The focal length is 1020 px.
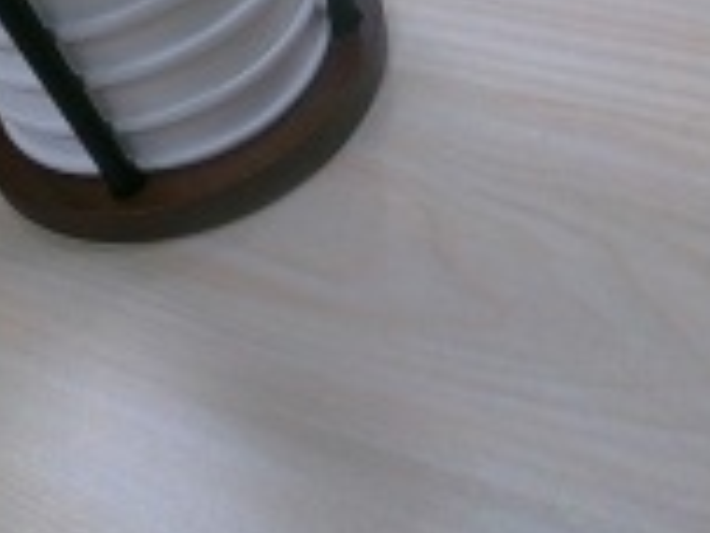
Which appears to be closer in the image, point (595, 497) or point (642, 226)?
point (595, 497)

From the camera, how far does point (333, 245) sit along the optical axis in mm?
218

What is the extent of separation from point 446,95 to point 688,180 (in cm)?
5.7

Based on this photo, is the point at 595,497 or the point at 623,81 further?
the point at 623,81

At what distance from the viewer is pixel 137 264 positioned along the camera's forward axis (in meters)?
0.226

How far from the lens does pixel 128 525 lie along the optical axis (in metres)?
0.186

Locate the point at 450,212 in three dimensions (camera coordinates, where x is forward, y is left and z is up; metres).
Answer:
(0.217, -0.019, 0.011)

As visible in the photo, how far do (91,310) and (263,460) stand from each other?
5.8 centimetres

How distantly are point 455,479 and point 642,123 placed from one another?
89mm

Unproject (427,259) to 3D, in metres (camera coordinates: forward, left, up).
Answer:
(0.211, -0.014, 0.001)

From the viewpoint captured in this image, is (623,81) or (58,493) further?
(623,81)

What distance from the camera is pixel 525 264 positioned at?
20.6 centimetres

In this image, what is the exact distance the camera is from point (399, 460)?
0.185m

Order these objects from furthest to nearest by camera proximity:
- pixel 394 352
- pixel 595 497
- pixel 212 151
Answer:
pixel 212 151
pixel 394 352
pixel 595 497

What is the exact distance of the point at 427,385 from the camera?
0.193m

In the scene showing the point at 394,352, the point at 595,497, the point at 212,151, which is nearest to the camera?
the point at 595,497

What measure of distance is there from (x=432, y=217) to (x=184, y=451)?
0.233 ft

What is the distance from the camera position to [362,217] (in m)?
0.221

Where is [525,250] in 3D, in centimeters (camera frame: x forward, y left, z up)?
(20.8, -3.3, 0.3)

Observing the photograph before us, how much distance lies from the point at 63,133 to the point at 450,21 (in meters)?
0.097

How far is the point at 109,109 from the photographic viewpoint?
210 millimetres

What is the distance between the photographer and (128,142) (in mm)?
217

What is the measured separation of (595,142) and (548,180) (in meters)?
0.013
